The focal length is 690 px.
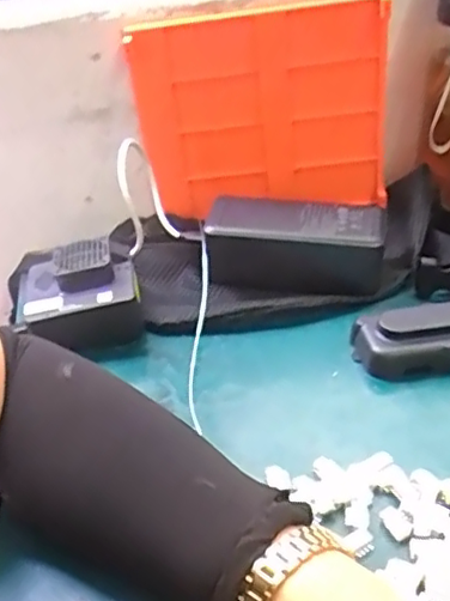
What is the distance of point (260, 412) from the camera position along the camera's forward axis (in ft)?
1.397

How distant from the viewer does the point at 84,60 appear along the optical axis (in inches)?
20.87

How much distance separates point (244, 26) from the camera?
0.531m

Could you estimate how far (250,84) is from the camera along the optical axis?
1.809 ft

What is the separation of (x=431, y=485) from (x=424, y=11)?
14.58 inches

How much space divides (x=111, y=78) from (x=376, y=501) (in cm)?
36.8

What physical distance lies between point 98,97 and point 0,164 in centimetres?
9.7

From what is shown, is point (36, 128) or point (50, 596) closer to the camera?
point (50, 596)

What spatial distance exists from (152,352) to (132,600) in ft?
0.636

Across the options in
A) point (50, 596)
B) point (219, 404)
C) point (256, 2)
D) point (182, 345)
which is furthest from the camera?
point (256, 2)

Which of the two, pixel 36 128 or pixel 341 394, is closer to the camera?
pixel 341 394

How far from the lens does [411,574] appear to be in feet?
1.054

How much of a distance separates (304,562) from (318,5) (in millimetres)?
405

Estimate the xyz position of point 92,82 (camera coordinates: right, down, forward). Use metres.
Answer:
(-0.102, -0.168, 0.538)

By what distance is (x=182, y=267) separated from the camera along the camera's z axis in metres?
0.554

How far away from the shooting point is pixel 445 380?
44.5cm

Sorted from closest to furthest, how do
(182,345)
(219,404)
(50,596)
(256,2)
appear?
(50,596) → (219,404) → (182,345) → (256,2)

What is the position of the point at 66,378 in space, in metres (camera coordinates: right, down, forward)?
(-0.080, 0.040, 0.345)

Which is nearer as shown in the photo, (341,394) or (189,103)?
(341,394)

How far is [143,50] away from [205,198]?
0.132 metres

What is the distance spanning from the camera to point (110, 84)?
1.774 feet

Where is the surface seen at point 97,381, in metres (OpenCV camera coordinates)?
(-0.066, 0.042, 0.354)

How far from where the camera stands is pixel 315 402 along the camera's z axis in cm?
43.1
